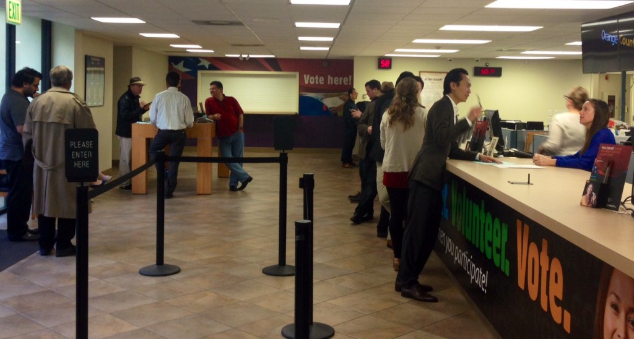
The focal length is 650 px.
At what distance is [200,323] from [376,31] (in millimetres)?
7160

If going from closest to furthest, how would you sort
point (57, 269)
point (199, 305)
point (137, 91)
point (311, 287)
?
1. point (311, 287)
2. point (199, 305)
3. point (57, 269)
4. point (137, 91)

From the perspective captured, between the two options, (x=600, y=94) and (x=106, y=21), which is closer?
(x=106, y=21)

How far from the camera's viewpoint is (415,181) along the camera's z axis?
4410 mm

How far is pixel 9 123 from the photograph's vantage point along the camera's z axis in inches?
242

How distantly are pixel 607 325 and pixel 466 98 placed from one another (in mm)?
2583

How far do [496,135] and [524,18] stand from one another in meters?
3.31

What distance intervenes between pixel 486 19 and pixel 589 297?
6.72 meters

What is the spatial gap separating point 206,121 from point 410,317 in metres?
6.32

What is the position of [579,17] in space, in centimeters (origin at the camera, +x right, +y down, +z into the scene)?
(338, -196, 832)

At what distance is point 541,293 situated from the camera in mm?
3000

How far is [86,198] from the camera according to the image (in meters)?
3.25

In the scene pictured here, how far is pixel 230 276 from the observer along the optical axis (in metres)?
5.04

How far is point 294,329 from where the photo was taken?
3.49 meters

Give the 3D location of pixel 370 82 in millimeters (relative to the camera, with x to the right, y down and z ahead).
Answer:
(645, -1047, 7793)

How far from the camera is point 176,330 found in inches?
150

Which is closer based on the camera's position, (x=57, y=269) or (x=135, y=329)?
(x=135, y=329)

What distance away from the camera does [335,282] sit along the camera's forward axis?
194 inches

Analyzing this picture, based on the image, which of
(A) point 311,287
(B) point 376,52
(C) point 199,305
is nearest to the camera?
(A) point 311,287

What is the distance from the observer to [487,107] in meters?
16.0

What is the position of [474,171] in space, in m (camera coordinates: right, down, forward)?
(1.04, 0.01, 4.27)

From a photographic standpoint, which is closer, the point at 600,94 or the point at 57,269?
the point at 57,269

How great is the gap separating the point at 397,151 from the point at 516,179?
3.51 ft
